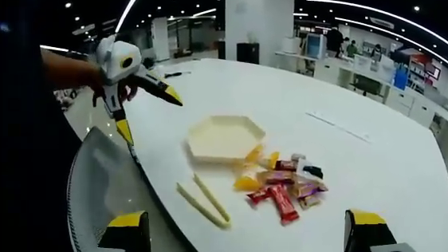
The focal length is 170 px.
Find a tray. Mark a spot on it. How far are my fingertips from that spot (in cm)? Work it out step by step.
Where the fingertips would meet: at (260, 208), depth ≈ 12.8 cm
Tray: at (222, 138), depth ≈ 48.2 cm
Forward = object depth - fingertip depth = 48.2 - 12.8 = 35.4 cm
Right of the fingertips ≈ -8.0 cm
Down from the fingertips ≈ -5.9 cm
Distance = sqrt(forward^2 + right^2 + down^2) = sqrt(35.4^2 + (-8.0)^2 + (-5.9)^2) = 36.8 cm
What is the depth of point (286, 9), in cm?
261.8
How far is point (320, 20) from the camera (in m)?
4.943
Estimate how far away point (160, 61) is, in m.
5.160
